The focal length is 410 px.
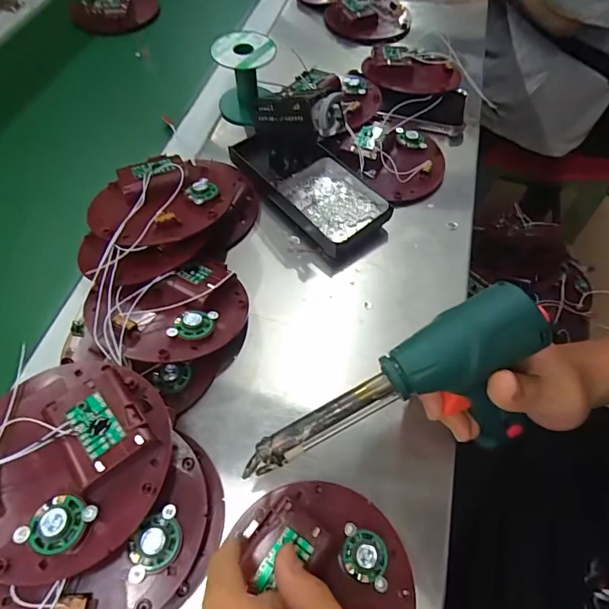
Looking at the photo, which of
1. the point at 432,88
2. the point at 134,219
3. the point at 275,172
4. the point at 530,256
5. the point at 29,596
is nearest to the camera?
the point at 29,596

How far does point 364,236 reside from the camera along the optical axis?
1.240 feet

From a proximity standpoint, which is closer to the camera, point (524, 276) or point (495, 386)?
point (495, 386)

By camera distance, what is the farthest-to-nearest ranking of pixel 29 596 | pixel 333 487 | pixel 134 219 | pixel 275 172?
1. pixel 275 172
2. pixel 134 219
3. pixel 333 487
4. pixel 29 596

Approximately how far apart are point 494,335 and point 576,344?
15.0 cm

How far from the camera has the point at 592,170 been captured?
0.878 m

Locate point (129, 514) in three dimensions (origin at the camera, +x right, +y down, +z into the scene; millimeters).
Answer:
(-99, 118, 230)

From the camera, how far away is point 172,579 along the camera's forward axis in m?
0.238

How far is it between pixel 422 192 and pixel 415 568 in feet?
1.475

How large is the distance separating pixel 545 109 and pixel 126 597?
0.951m

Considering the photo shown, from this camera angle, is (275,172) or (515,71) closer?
(275,172)

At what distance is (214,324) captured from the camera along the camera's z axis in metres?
0.312

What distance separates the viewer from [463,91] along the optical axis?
0.493m

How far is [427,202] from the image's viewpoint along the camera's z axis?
1.376 ft

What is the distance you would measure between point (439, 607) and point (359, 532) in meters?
0.322

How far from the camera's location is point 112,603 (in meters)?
0.226

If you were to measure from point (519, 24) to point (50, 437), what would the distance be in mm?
897

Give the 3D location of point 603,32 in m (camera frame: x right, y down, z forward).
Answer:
(0.465, -0.423, 0.634)

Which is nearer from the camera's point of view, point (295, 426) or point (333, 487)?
point (295, 426)

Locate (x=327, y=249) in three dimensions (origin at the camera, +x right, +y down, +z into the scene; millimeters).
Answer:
(21, -51, 376)

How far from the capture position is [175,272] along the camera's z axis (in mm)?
328

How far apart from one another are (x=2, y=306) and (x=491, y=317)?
0.750 m

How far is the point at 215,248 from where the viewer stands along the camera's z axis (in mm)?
394
